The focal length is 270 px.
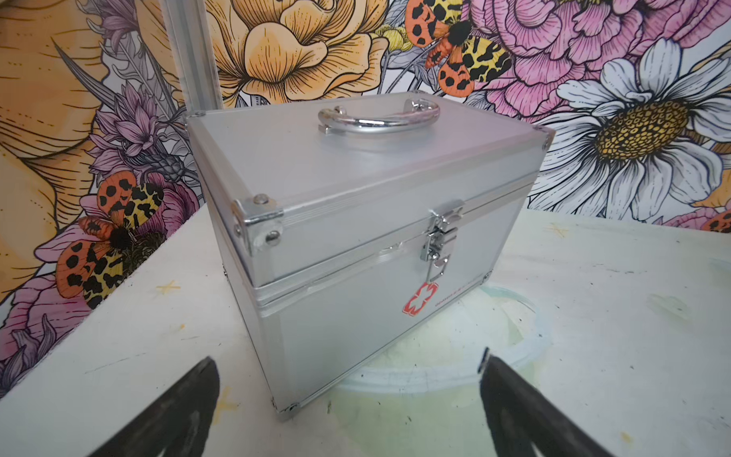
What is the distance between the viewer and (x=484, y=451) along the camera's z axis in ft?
0.63

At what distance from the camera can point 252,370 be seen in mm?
212

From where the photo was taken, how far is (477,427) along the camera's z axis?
203 millimetres

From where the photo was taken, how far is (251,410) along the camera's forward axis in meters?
0.19

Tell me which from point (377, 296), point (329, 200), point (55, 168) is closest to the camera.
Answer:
point (329, 200)

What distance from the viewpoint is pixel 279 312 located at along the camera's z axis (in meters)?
0.13

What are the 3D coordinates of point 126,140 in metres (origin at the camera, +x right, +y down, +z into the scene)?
(-0.277, -0.096, 0.294)

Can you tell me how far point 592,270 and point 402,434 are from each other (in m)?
0.31

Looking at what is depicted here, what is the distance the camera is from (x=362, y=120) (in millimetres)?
169

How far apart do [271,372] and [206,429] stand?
6.8 cm

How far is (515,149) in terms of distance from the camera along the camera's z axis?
199mm

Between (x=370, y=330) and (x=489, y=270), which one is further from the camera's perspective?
(x=489, y=270)

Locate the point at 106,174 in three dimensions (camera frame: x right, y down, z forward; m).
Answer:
(-0.282, -0.055, 0.275)

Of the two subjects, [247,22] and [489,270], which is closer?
[489,270]

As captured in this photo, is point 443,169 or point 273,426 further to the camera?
point 273,426

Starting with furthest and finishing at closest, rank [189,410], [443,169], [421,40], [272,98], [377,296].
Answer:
[272,98] > [421,40] > [377,296] > [443,169] > [189,410]

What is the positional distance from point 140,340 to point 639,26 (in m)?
0.62

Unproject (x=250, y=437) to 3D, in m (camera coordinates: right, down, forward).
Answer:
(-0.078, 0.131, 0.181)

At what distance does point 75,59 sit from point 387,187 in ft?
1.07

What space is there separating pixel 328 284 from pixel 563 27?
41.9cm

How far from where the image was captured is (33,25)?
20.1 cm

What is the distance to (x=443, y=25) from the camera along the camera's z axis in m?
0.35

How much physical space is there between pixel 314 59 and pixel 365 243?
340mm
